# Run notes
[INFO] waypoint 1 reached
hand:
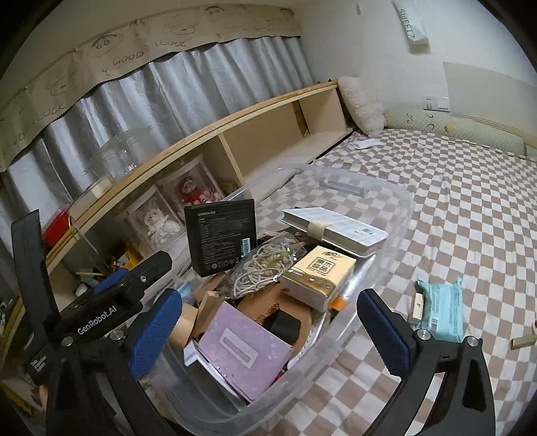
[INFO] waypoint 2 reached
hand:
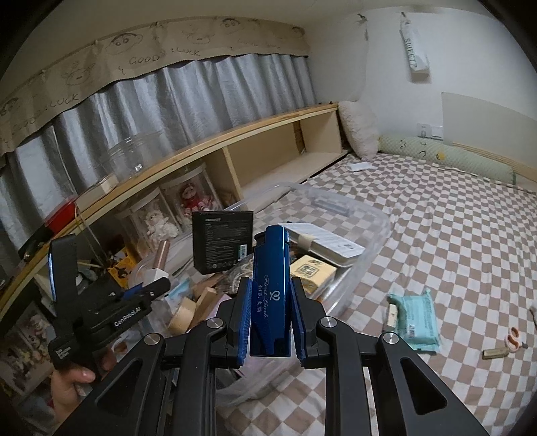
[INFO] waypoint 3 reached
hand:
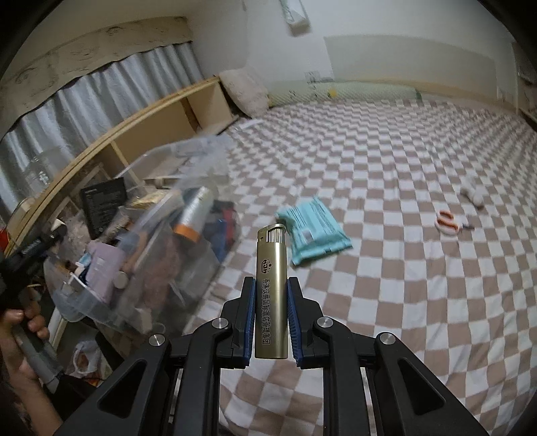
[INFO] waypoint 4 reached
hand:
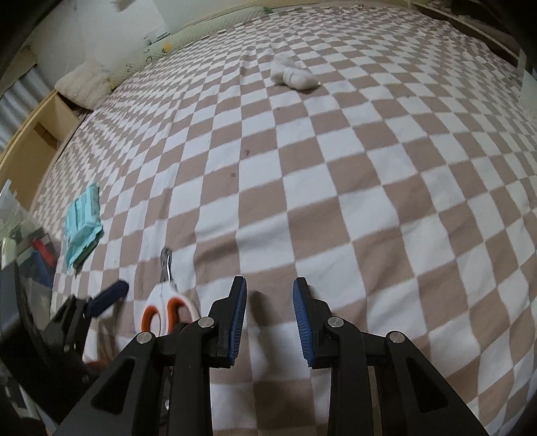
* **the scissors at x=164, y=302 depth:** 13.2 cm
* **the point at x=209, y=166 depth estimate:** 18.8 cm
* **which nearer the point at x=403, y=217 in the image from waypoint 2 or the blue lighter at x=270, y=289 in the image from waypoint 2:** the blue lighter at x=270, y=289 in the image from waypoint 2
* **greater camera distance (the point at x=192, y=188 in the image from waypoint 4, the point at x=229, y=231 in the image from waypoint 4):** the point at x=192, y=188 in the image from waypoint 4
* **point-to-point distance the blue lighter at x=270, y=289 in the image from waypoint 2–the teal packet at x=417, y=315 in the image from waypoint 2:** 34.9 cm
